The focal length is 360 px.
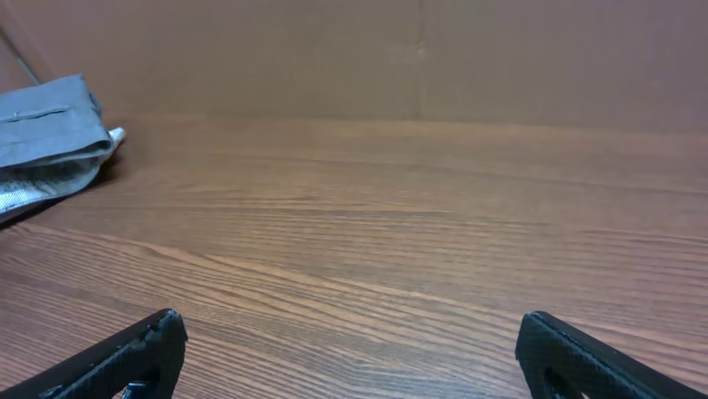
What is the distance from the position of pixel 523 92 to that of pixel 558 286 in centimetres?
34.2

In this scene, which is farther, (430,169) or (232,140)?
(232,140)

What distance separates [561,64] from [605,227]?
26.5 cm

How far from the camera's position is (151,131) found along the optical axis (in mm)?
695

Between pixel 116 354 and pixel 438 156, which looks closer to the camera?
pixel 116 354

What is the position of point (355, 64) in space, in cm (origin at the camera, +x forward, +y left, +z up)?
(59.2, -0.8, 21.9)

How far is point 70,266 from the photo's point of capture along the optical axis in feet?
1.256

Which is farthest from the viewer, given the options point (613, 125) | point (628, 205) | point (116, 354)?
point (613, 125)

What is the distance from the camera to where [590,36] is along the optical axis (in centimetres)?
47.2

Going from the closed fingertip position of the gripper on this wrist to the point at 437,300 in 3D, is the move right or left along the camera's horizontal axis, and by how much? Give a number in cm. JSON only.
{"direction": "right", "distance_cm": 7.3}

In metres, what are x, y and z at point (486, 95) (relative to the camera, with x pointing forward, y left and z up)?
(0.557, -0.211, 0.159)

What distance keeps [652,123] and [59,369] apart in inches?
26.41

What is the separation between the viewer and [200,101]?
73.1 cm

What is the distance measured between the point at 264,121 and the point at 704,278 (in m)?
0.632

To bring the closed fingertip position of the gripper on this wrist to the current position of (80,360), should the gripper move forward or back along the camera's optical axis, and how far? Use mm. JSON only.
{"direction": "back", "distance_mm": 30}

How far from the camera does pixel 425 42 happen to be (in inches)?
21.22

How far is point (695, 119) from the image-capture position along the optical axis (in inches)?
19.32

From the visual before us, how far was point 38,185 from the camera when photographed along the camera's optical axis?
47.0 cm

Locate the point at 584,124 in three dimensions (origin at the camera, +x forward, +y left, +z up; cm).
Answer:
(53.7, -35.2, 11.0)

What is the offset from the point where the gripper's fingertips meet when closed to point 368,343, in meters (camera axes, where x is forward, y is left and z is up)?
(0.181, -0.014, -0.077)

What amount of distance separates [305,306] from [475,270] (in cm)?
15.5

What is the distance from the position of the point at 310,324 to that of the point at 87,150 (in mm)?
416

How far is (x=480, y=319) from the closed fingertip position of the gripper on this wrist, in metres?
0.224

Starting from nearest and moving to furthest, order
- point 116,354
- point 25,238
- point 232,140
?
point 116,354
point 25,238
point 232,140

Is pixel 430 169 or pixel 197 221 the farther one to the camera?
pixel 430 169

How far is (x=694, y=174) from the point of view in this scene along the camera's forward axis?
415mm

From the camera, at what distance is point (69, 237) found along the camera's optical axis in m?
0.425
